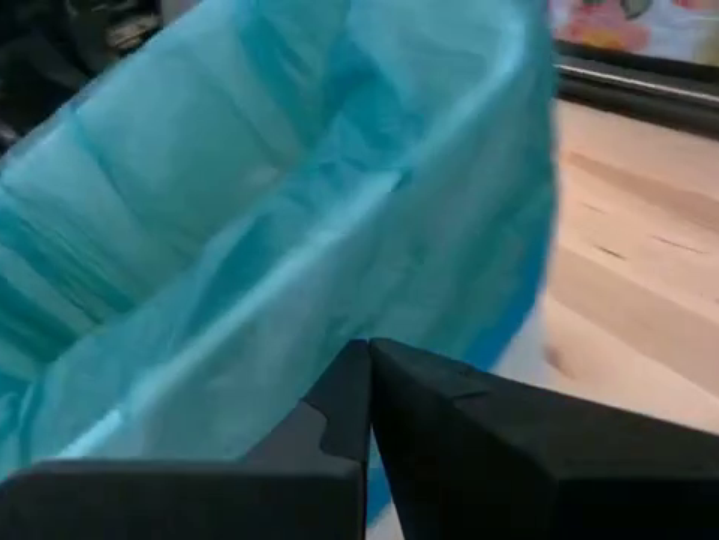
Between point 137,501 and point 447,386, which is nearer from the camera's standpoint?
point 137,501

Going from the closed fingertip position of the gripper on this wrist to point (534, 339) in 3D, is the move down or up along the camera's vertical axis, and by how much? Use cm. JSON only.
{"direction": "down", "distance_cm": 3.3}

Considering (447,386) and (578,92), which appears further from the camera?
(578,92)

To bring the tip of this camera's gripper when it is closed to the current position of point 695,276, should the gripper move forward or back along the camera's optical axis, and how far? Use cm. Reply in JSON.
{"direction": "forward", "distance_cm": 24.4}

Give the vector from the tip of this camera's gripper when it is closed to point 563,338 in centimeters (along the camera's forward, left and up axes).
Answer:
(25.5, -14.6, -3.1)

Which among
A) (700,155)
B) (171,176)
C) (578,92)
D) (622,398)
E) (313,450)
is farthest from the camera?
(578,92)

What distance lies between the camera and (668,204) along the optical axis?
0.392m

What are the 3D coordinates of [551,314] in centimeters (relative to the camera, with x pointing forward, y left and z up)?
(37.8, -14.4, -3.3)

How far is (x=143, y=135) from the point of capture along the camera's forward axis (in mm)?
222

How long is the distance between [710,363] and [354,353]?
0.317 m

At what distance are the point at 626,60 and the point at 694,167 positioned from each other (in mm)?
1208

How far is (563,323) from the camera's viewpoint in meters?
0.371

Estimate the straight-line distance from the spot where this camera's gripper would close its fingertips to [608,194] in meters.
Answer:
0.377

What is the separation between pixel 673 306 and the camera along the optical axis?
348 mm

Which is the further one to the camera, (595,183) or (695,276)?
(595,183)

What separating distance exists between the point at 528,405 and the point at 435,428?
0.041 feet

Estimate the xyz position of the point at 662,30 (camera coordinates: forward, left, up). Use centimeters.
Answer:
(126.4, -75.1, 59.4)

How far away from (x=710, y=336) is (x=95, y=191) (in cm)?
37.6

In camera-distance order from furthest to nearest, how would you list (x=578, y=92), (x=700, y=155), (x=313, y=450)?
(x=578, y=92), (x=700, y=155), (x=313, y=450)

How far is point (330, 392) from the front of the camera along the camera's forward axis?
7.8 cm

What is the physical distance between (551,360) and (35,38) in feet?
1.282

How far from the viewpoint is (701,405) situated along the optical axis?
1.014 ft

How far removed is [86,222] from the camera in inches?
8.76

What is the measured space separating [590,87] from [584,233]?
16.2 centimetres

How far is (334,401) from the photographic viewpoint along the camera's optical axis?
0.246 ft

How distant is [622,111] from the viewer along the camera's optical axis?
46.0 cm

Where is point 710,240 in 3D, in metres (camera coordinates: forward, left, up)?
(0.364, -0.249, 0.021)
